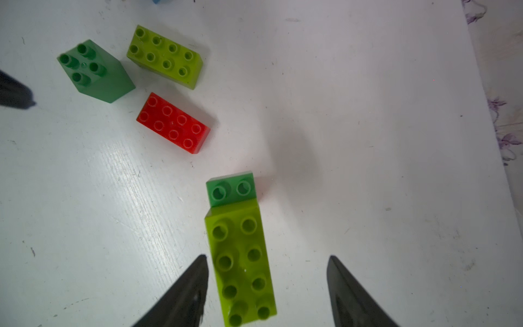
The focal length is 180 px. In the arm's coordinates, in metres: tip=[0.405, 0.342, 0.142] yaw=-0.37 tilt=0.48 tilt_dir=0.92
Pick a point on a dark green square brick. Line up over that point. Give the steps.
Dark green square brick: pixel (94, 71)
Spot straight below the gripper: (262, 256)
Offset right in the image ≈ -0.140 m
Offset up in the image ≈ 0.124 m
Image right, in the arm's axes = (cos(yaw), sin(yaw)) = (cos(-0.37), sin(-0.37)) = (0.932, -0.362)
Image up, in the arm's axes = (-sin(yaw), cos(yaw)) = (0.362, 0.932)
Move = offset right × image right + offset up × image up = -0.140 × (0.932, -0.362) + 0.124 × (0.362, 0.932) = (-0.086, 0.166) m
Goal = tip + move = (0.405, 0.342) + (-0.086, 0.166) = (0.319, 0.508) m
Length of the move = √((-0.086)² + 0.166²) = 0.187 m
Lined up before moving (within 0.02 m)? 0.187 ≥ 0.02, so no
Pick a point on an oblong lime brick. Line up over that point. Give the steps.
Oblong lime brick: pixel (240, 262)
Spot straight below the gripper: (262, 256)
Offset right in the image ≈ -0.012 m
Offset up in the image ≈ -0.002 m
Image right, in the arm's axes = (cos(yaw), sin(yaw)) = (cos(-0.37), sin(-0.37)) = (0.932, -0.362)
Image up, in the arm's axes = (-sin(yaw), cos(yaw)) = (0.362, 0.932)
Move = offset right × image right + offset up × image up = -0.012 × (0.932, -0.362) + (-0.002) × (0.362, 0.932) = (-0.012, 0.002) m
Goal = tip + move = (0.405, 0.342) + (-0.012, 0.002) = (0.393, 0.344) m
Length of the move = √((-0.012)² + 0.002²) = 0.012 m
Lined up before moving (within 0.02 m)? 0.012 < 0.02, so yes
